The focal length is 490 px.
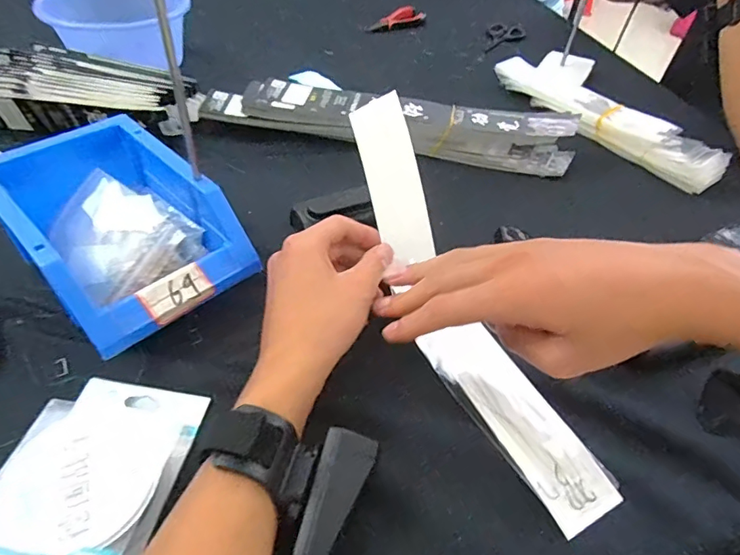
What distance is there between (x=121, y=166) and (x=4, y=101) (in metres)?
0.202

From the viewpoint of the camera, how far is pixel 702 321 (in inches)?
9.40

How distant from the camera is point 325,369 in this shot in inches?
11.79

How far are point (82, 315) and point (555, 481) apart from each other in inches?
12.21

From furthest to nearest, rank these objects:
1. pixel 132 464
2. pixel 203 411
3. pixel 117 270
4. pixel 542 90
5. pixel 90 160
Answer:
1. pixel 542 90
2. pixel 90 160
3. pixel 117 270
4. pixel 203 411
5. pixel 132 464

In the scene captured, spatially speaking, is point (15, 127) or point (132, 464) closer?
point (132, 464)

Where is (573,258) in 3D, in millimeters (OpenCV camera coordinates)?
(111, -10, 264)

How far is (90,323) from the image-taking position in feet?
1.036

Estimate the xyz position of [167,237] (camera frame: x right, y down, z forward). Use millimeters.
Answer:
(-147, -30, 365)

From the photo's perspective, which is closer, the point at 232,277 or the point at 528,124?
the point at 232,277

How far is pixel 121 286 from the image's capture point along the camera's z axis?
35.7 cm

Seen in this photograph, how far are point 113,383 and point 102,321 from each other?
0.146ft

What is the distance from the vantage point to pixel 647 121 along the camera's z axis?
55.6 centimetres

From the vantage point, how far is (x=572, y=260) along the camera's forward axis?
26.3 cm

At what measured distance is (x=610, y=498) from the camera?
11.59 inches

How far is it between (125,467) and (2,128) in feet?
1.421

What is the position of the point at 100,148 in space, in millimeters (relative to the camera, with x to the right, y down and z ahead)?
(-219, -105, 409)

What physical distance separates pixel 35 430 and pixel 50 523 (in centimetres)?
5.8

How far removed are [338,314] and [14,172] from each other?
10.46 inches

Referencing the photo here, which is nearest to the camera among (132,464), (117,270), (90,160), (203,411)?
(132,464)

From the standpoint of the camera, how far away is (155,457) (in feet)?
0.959

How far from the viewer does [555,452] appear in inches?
12.24
